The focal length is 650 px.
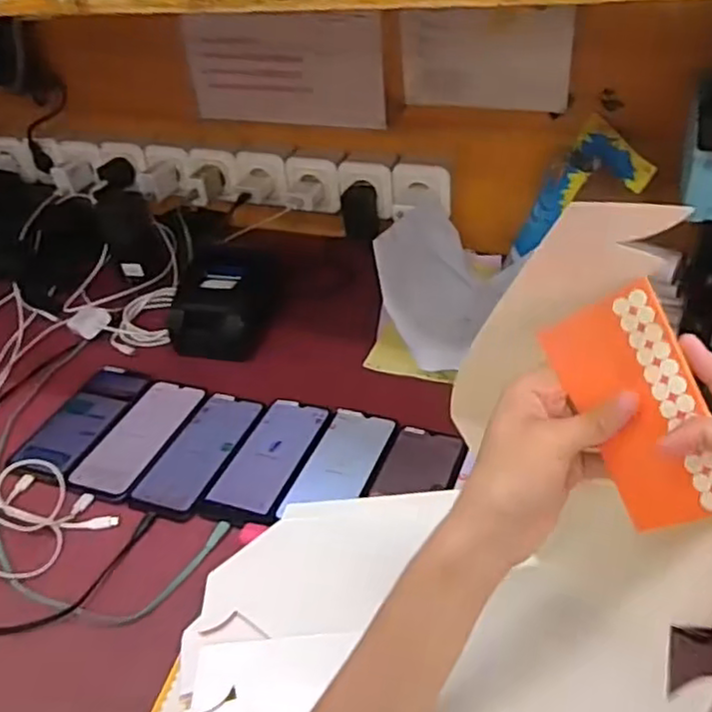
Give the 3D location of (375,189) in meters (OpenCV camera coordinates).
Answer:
(0.028, -0.231, 0.910)

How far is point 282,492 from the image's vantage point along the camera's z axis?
0.652m

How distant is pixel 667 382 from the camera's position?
28.3 centimetres

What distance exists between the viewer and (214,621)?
51.7 centimetres

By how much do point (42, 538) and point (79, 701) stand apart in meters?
0.185

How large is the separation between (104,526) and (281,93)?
0.591m

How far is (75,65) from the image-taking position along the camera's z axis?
1.071 meters

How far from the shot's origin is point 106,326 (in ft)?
2.956

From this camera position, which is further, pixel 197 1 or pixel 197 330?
pixel 197 330

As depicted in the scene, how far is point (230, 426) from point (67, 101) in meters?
0.703

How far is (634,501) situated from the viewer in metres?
0.300

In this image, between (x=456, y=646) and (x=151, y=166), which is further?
(x=151, y=166)

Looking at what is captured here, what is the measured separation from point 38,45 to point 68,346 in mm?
491

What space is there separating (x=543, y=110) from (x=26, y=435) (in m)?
0.730

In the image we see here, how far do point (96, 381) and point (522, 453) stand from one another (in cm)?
67.0

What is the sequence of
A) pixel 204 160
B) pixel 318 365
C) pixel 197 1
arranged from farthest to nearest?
pixel 204 160 > pixel 318 365 > pixel 197 1

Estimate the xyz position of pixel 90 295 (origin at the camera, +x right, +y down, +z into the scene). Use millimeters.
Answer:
(-391, -90, 994)

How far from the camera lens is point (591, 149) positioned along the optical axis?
797mm

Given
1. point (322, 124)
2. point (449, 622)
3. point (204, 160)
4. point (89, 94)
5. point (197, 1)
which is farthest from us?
point (89, 94)

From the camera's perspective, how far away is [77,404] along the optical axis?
2.594ft

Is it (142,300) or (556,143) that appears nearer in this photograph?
(556,143)

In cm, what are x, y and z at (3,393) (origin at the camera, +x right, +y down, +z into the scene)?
(-43.5, 4.7, 83.9)

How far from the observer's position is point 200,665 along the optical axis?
48.9 centimetres
